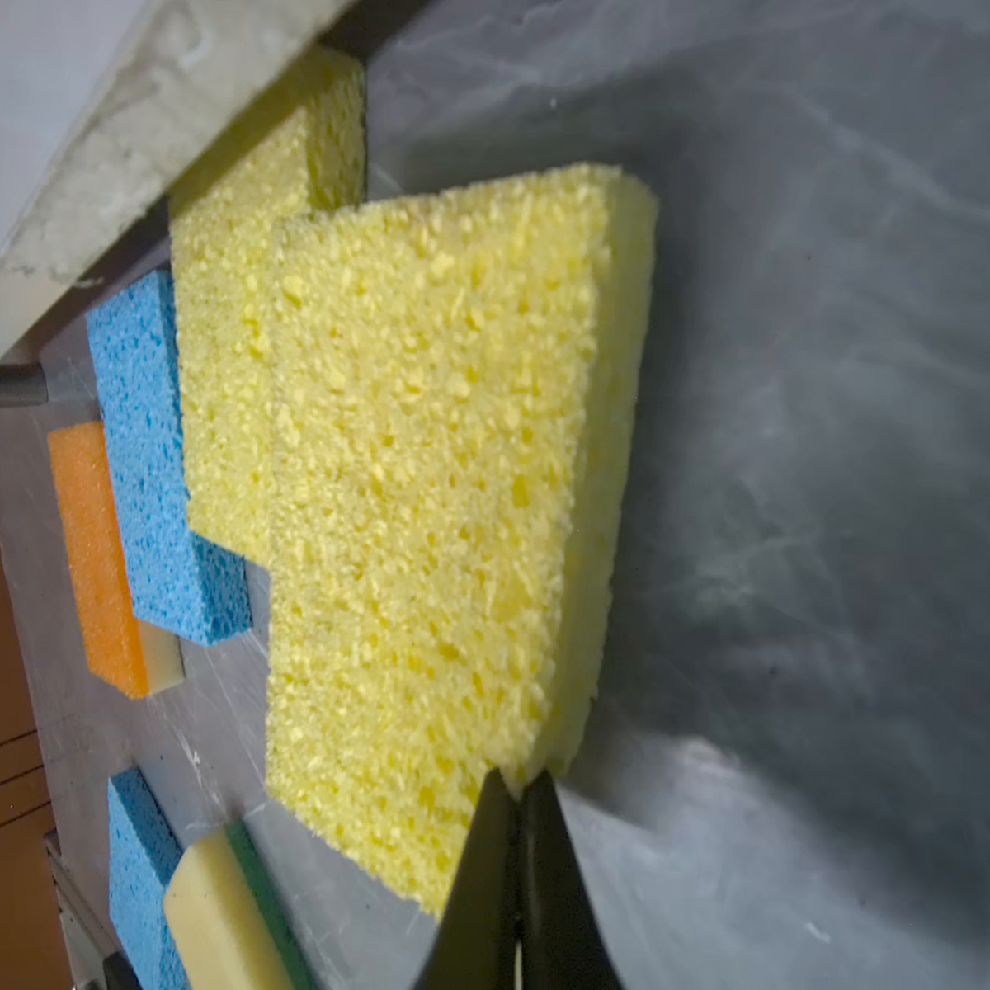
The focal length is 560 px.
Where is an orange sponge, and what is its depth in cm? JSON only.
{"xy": [133, 654], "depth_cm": 24.3}
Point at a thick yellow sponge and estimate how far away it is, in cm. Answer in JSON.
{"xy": [457, 307], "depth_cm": 8.5}
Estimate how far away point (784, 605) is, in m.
0.089
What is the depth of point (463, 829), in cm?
9.6
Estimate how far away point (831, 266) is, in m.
0.079
